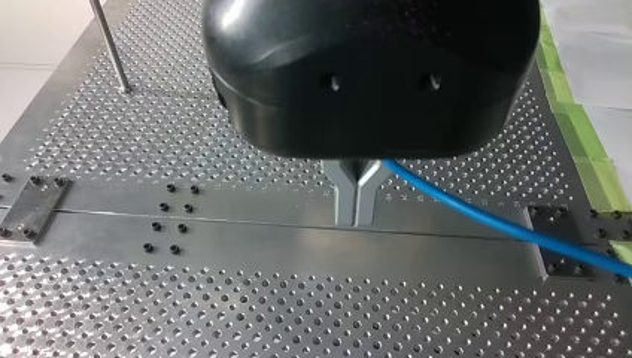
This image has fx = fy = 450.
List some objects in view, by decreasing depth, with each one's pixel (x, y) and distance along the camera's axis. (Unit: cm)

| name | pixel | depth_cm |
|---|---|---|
| metal rod | [112, 51] | 64.9 |
| green tape | [599, 178] | 60.4 |
| metal bracket plate | [26, 221] | 53.3 |

